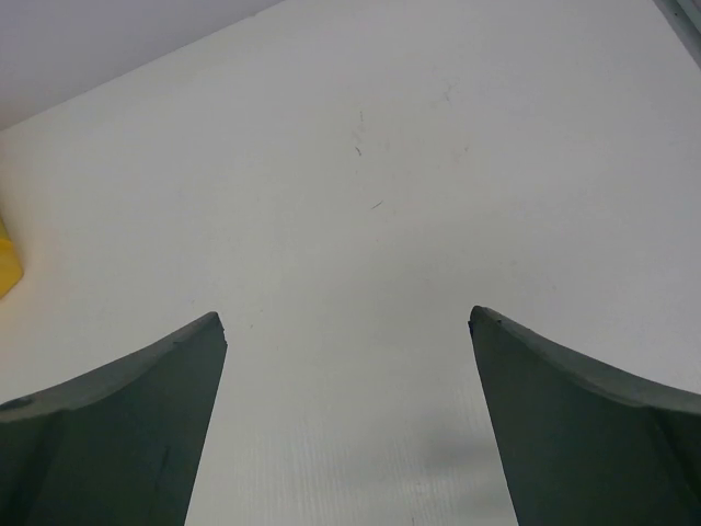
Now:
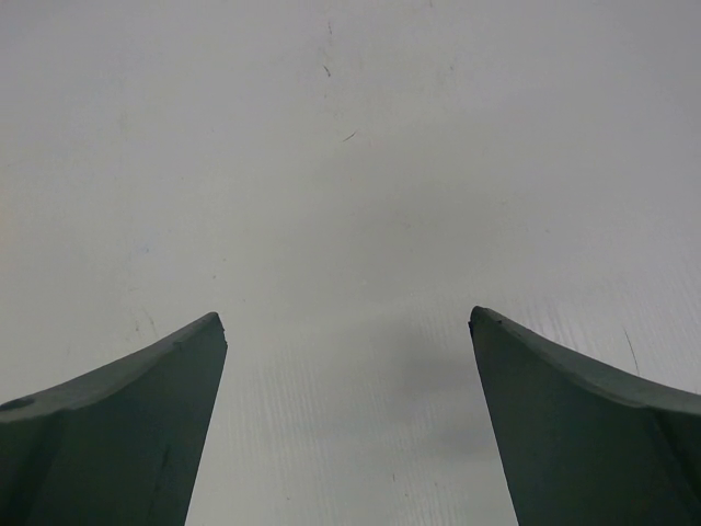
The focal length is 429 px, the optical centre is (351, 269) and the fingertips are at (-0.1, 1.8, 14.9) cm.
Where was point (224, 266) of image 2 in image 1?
[260, 316]
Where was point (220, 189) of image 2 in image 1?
[260, 249]
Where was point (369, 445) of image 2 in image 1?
[390, 488]
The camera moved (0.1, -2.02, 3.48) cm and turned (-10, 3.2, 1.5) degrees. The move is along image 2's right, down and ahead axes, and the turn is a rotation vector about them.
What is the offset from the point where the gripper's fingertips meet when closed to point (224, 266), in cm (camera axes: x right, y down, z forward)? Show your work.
In image 1: (260, 316)
Lens distortion: small
Without the rotation = (260, 316) rotated by (10, -3.2, -1.5) degrees = (235, 244)
Disparity in y = 244 - 266 = -22 px
Pixels from centre = 244 - 269 = -25 px
Depth = (focal length × move down - pixels from centre × move ahead) / disparity = (429 × (-2.02) - (-25) × 3.48) / (-22) = (-866.58 - (-87)) / (-22) = -779.58 / (-22) = 35.4 cm
Right of the camera = (x - centre x) × depth / focal length = (224 - 351) × 35.4 / 429 = -10.5 cm
Down from the camera = (y - centre y) × depth / focal length = (266 - 269) × 35.4 / 429 = -0.2 cm
Offset = (right, down, depth) - fingertips = (-10.5, -0.2, 35.4) - (-0.1, 1.8, 14.9) = (-10.4, -2.0, 20.5) cm
Between the fingers? no
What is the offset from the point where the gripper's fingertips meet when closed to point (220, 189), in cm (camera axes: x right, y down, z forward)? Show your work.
In image 1: (260, 249)
Lens distortion: small, but the shift is too small to rely on once the turn is undone
Depth by eye ≈ 37.0 cm
Right of the camera = (x - centre x) × depth / focal length = (220 - 351) × 37.0 / 429 = -11.3 cm
Down from the camera = (y - centre y) × depth / focal length = (189 - 269) × 37.0 / 429 = -6.9 cm
Offset = (right, down, depth) - fingertips = (-11.3, -6.9, 37.0) - (-0.1, 1.8, 14.9) = (-11.2, -8.7, 22.1) cm
Between the fingers? no
